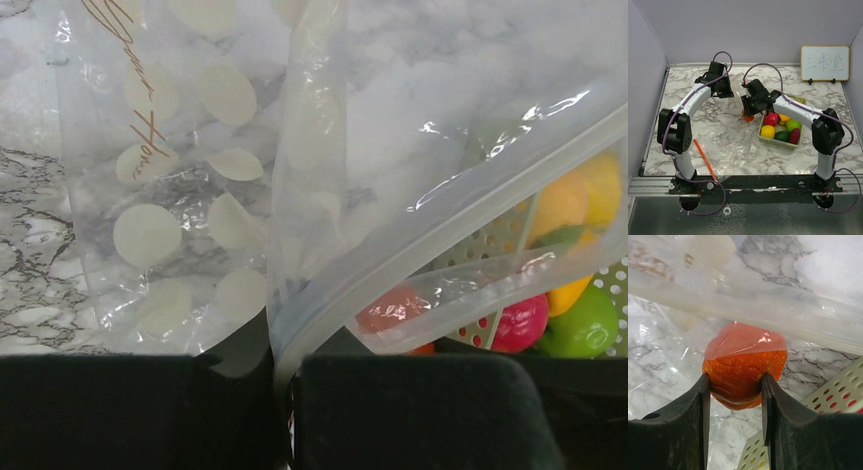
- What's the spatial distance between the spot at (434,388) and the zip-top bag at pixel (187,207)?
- 9.1 in
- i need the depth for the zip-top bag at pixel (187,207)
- 9.5 in
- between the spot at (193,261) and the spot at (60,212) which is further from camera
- the spot at (193,261)
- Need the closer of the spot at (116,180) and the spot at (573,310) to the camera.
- the spot at (116,180)
